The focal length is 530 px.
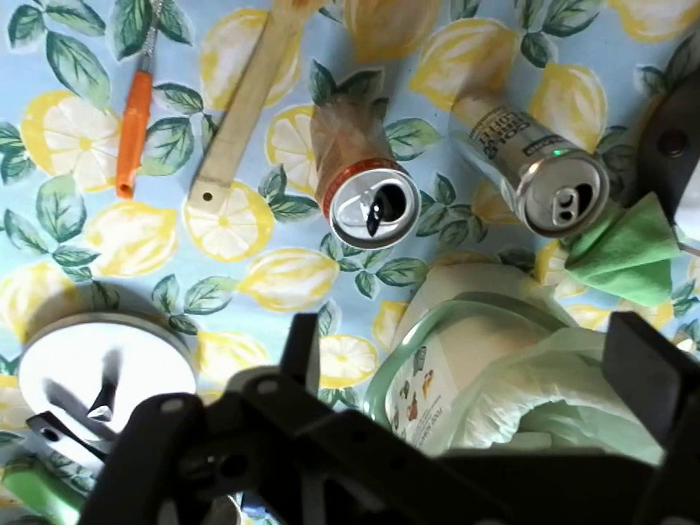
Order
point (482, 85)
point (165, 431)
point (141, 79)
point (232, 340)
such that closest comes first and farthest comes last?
1. point (165, 431)
2. point (141, 79)
3. point (482, 85)
4. point (232, 340)

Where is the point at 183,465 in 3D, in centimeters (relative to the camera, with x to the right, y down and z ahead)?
(-3.0, 3.7, 9.8)

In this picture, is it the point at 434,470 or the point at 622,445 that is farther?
the point at 622,445

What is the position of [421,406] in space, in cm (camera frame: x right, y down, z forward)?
(5.4, 10.8, 40.0)

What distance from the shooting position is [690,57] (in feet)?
1.44

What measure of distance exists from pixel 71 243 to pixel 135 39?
17.5 cm

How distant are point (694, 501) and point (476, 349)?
1.032ft

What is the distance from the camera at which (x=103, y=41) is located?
1.241 feet

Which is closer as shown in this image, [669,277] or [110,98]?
[110,98]

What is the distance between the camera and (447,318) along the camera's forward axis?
0.44 meters

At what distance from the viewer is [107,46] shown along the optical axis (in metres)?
0.38

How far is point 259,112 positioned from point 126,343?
0.779ft

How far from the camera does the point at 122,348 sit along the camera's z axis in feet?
1.59

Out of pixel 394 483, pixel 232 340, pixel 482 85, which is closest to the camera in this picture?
pixel 394 483

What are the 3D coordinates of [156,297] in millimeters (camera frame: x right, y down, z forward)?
(-174, 31, 486)

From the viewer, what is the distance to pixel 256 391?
114 millimetres

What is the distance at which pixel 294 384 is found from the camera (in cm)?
11.7

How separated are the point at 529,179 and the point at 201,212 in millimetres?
268

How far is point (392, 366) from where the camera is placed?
0.46 m

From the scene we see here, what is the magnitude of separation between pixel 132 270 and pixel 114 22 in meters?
0.20

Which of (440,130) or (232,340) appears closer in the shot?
(440,130)

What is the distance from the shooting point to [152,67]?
39.0cm

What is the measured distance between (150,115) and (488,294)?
0.973ft
